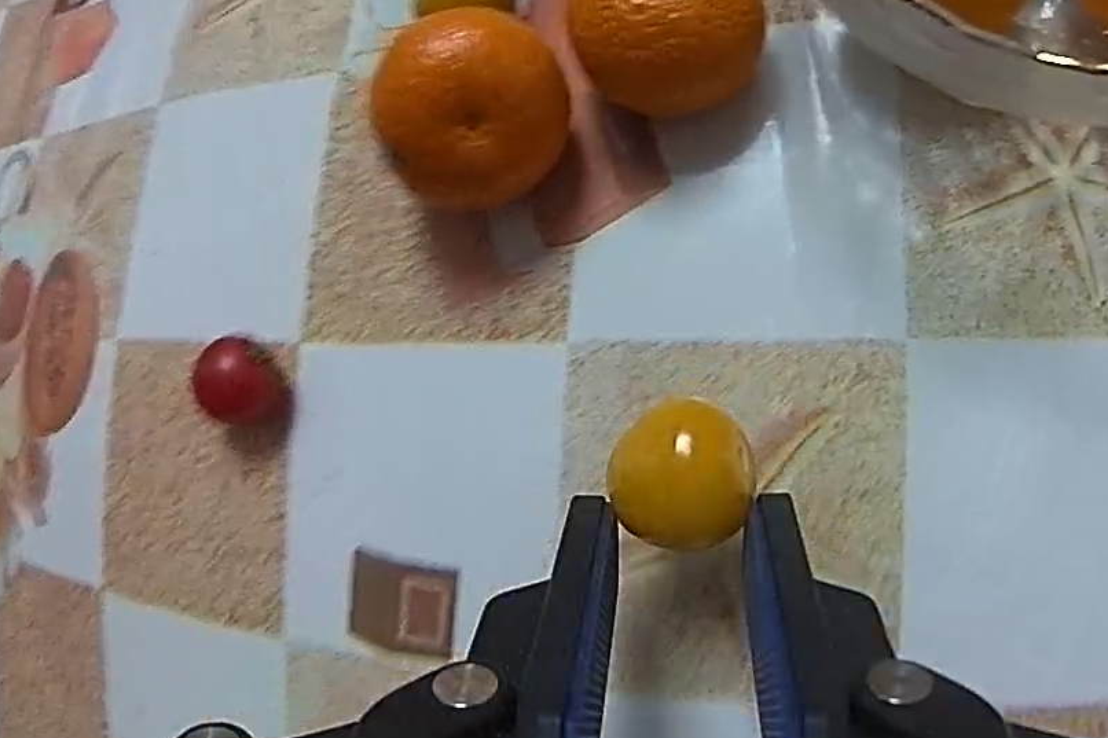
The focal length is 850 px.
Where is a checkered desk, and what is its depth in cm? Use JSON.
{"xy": [1041, 417], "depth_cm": 13.9}
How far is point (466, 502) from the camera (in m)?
0.159
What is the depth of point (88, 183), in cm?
20.4
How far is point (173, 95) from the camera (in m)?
0.202
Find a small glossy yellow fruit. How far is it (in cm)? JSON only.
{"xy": [681, 473], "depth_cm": 11.6}
